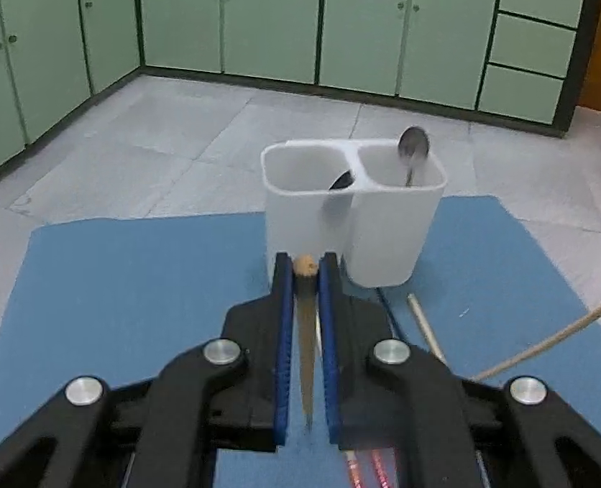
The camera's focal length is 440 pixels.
I want to know how far the dark spoon at pixel (x=343, y=180) is from the camera. No need to be exact. Say it as you would aloud. Three hundred thirty-three millimetres
Estimate the extra distance from the camera to the point at (x=487, y=16) compared with the metal spoon at pixel (x=414, y=150). No need to be exact. Say it as you would aloud. One thousand one hundred thirty-one millimetres
Give the depth of the point at (x=174, y=4) relative to the camera. No need to be exact. Say it as you would aloud. One thousand eight hundred twenty-one millimetres
Roughly how much farther back than the white two-compartment utensil holder at pixel (x=353, y=222) is the point at (x=342, y=60)? No need to be exact. Say it as you would aloud. One thousand four hundred forty-eight millimetres
Range to the point at (x=578, y=153)? No need to be exact. Say it as you would aloud. One thousand six hundred eighty-eight millimetres
Looking at this photo, what's the depth of the blue mat at pixel (x=130, y=301)? No need to be exact. Say it as you would aloud. Three hundred ninety-four millimetres
Estimate the distance from the camera to the point at (x=278, y=401). No need to be exact. Say it as you would aloud. Eighty millimetres
Measure how far the dark spoon at pixel (x=343, y=180) and the blue mat at pixel (x=130, y=301) are from each other. No need to be exact. Say it as you would aloud. Two hundred twenty-seven millimetres
